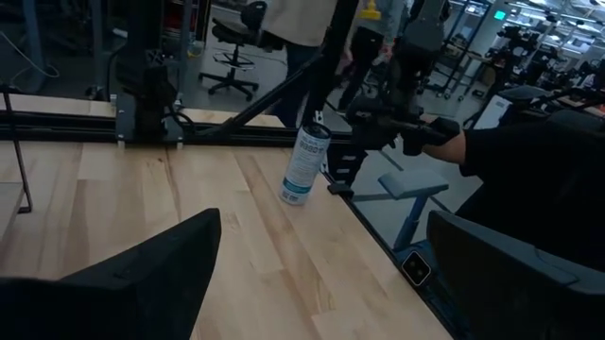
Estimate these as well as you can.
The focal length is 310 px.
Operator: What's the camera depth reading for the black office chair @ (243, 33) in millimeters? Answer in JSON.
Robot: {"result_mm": 3146}
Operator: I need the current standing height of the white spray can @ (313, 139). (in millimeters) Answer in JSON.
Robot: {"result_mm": 152}
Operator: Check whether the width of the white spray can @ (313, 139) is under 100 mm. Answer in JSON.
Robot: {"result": true}
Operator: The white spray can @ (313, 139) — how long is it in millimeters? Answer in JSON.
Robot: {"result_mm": 158}
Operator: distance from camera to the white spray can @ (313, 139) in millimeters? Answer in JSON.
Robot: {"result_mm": 513}
